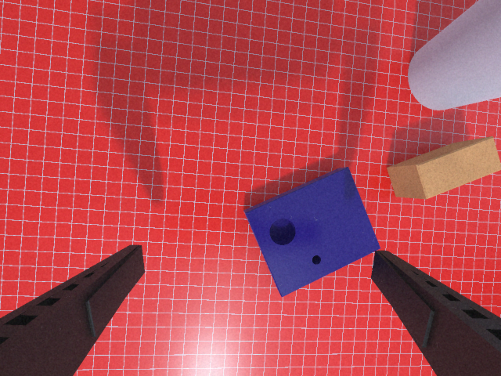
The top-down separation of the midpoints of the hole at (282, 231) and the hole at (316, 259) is 3 cm.
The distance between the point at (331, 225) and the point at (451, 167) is 8 cm.
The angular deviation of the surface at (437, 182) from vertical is 90°.
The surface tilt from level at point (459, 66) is 85°.
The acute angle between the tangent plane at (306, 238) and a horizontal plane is 0°.
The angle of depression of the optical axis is 83°.
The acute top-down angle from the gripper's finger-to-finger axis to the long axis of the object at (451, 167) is 20°.
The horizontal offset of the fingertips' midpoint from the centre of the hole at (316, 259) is 4 cm.
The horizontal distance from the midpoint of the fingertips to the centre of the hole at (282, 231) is 2 cm.
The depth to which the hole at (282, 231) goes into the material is 1 cm.
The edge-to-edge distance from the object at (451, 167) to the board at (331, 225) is 3 cm.
